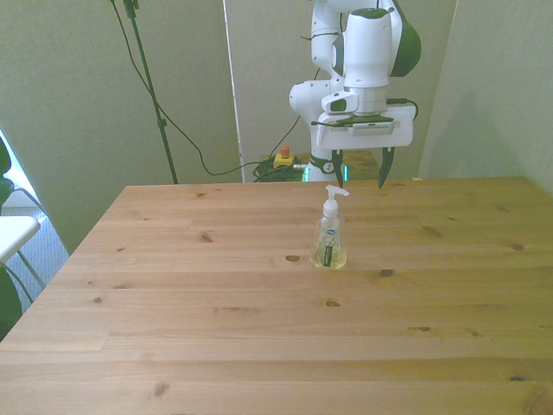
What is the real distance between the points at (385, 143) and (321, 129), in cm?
13.5
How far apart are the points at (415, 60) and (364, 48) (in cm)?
15.8
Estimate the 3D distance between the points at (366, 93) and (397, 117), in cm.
8.8
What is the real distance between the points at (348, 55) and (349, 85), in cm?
5.1
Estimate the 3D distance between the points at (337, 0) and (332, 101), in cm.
31.2
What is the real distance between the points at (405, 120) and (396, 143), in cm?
4.8
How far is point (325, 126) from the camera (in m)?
0.678
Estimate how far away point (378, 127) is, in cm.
68.2
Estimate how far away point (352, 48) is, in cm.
60.8
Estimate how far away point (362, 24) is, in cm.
58.4
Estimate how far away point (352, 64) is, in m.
0.618
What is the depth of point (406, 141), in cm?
69.0
